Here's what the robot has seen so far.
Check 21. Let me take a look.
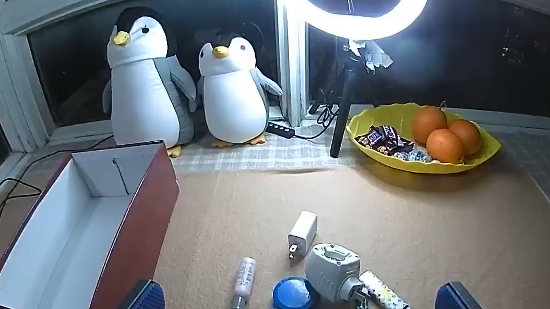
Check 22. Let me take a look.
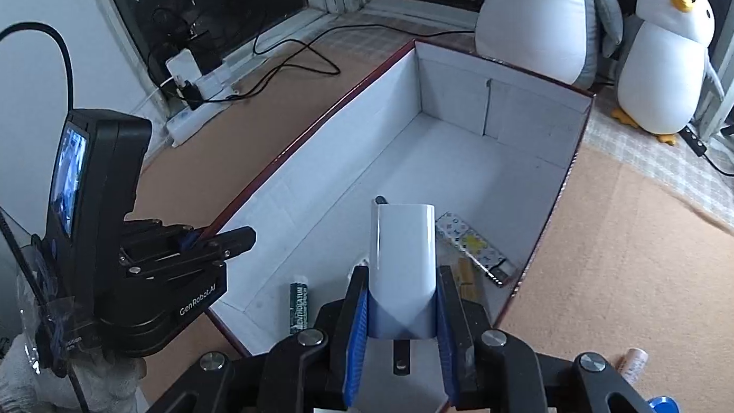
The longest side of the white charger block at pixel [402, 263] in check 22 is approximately 4.8 cm.
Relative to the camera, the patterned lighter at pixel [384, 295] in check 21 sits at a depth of 35.8 cm.
